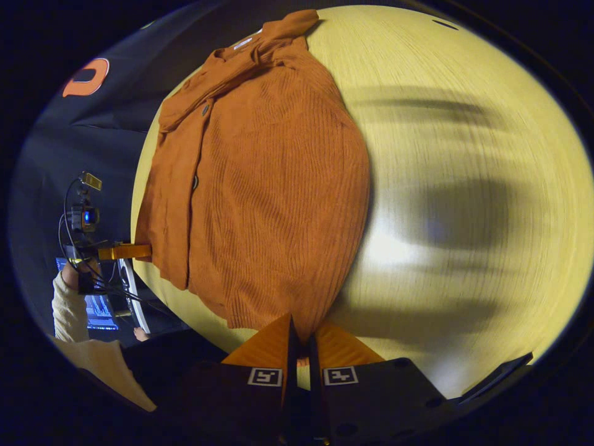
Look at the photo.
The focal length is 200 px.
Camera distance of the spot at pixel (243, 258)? 17.4 centimetres
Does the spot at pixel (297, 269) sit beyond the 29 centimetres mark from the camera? no
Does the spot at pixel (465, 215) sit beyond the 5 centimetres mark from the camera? yes
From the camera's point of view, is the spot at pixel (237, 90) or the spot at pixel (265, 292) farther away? the spot at pixel (237, 90)
